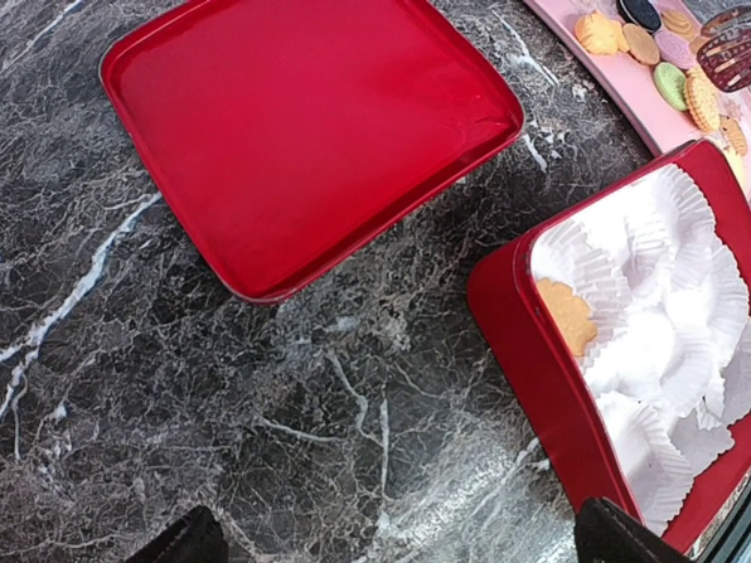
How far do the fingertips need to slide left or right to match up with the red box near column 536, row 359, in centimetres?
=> Right 5.8 centimetres.
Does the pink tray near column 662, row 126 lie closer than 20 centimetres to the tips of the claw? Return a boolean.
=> False
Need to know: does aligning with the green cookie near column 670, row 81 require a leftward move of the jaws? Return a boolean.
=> False
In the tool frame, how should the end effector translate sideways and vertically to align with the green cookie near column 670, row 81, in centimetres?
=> Right 22.2 centimetres, up 14.3 centimetres.
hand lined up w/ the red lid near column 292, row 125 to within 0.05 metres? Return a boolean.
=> False
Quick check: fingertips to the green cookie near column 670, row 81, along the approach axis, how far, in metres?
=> 0.256 metres.
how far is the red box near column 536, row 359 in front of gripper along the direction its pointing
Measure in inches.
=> 3.5 inches.
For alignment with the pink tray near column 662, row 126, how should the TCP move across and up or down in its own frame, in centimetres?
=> Right 20.0 centimetres, up 10.2 centimetres.
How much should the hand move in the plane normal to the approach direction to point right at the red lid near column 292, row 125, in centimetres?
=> Left 5.4 centimetres, up 8.7 centimetres.
